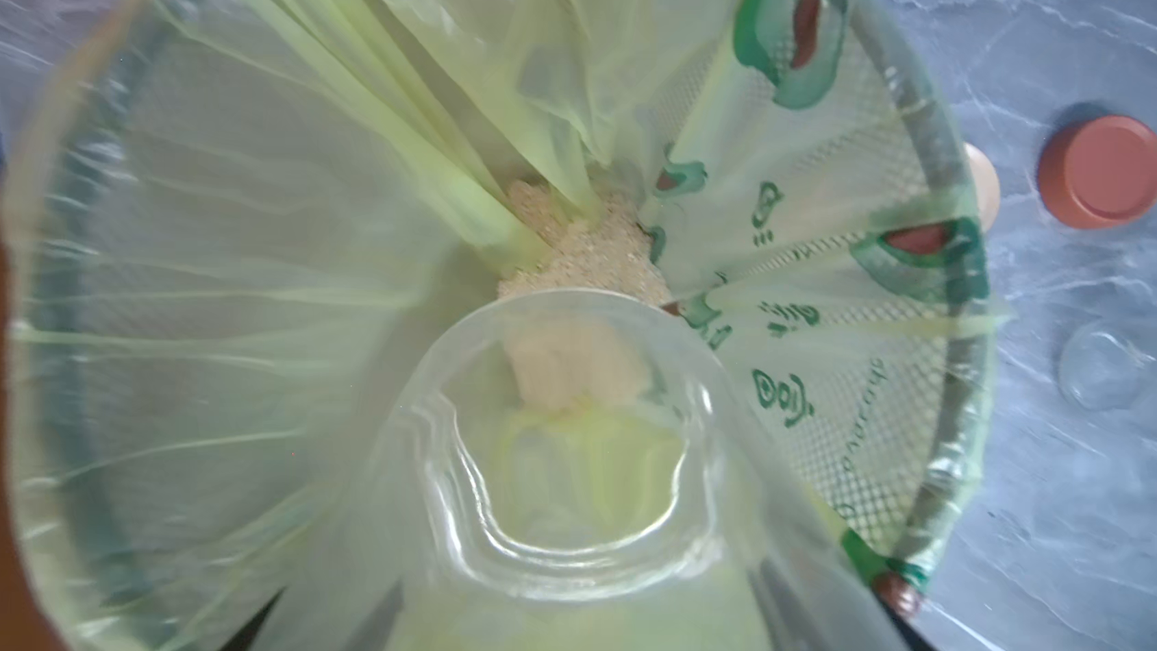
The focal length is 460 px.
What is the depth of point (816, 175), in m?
0.153
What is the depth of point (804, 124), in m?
0.149
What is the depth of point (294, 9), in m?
0.127
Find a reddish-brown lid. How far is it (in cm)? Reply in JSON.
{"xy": [1105, 159], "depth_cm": 36.2}
